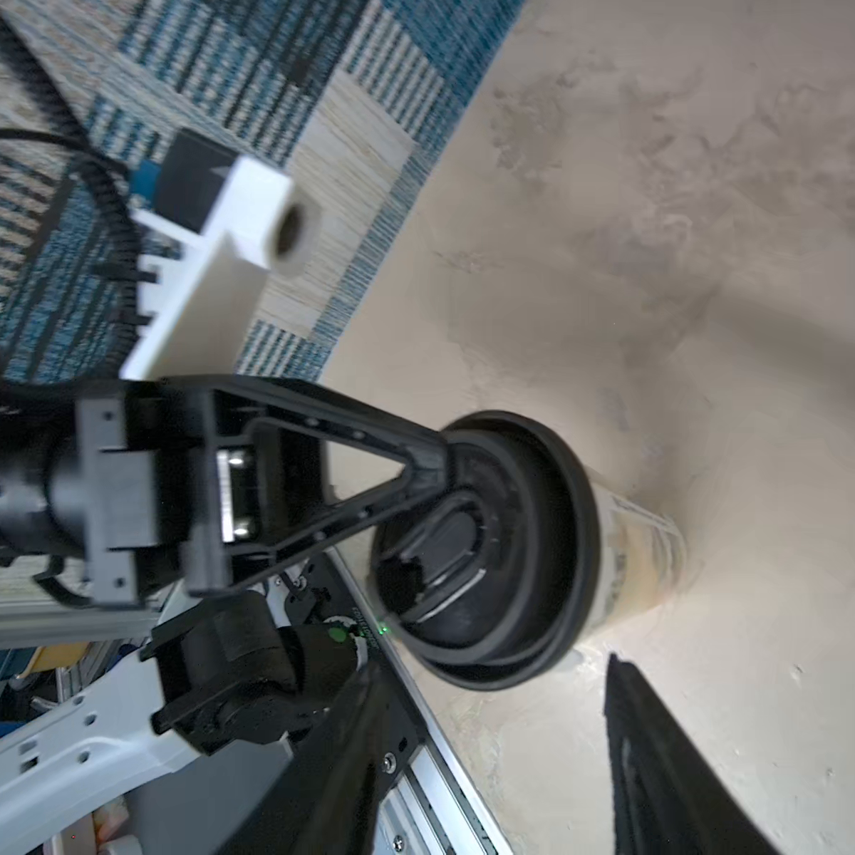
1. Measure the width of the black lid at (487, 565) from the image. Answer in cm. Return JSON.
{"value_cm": 6.3}
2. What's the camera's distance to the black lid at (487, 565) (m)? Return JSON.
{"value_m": 0.153}
